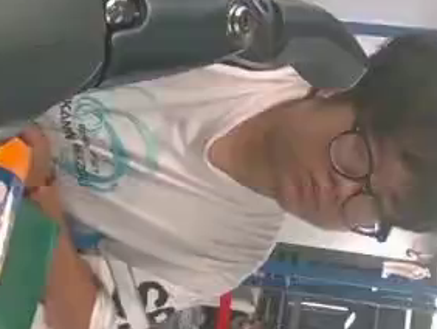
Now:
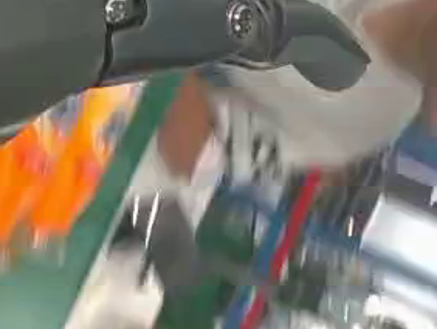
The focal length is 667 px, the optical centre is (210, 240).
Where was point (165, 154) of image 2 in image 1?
[54, 324]
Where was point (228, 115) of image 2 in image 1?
[108, 271]
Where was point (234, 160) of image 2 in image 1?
[127, 314]
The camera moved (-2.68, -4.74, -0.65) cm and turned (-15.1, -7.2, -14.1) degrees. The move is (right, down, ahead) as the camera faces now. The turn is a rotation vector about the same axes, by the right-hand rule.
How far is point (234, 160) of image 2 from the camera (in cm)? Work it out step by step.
Match in image 1: (127, 314)
Lens distortion: small
With the camera's turn undone = (127, 314) rotated by (15.1, 7.2, 14.1) degrees = (217, 127)
Shift in y = 127 - 160 = -33 px
Pixels from centre = 127 - 240 = -113 px
Depth = (focal length * move down - pixels from centre * move ahead) / shift = (667 * (-4.74) - (-113) * (-0.65)) / (-33) = (-3161.58 - 73.45) / (-33) = -3235.03 / (-33) = 98.0 cm
